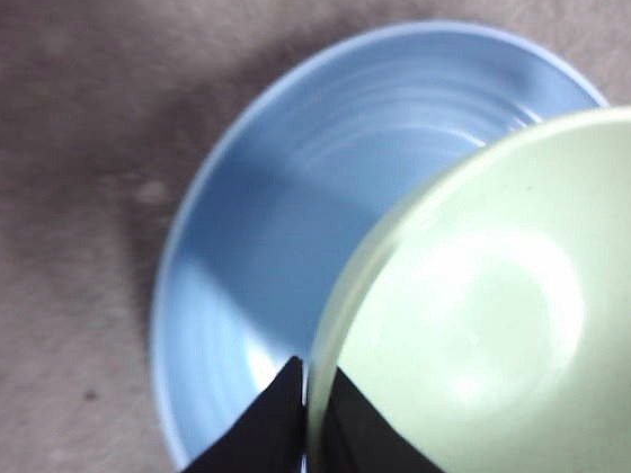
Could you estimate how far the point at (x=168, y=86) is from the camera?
0.171 meters
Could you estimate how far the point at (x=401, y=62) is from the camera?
0.179 meters
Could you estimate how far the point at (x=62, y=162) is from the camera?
0.163 meters
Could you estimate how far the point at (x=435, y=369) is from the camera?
0.157 meters
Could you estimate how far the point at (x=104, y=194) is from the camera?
0.167 meters
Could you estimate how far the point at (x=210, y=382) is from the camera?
0.172 meters
